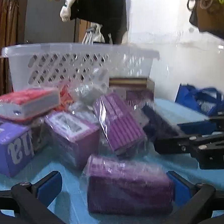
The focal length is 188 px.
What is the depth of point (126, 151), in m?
0.181
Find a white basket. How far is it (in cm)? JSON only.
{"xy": [78, 63], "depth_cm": 27.5}
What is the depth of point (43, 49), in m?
0.242
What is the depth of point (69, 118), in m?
0.193
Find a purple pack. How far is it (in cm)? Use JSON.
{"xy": [129, 189], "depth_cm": 12.0}
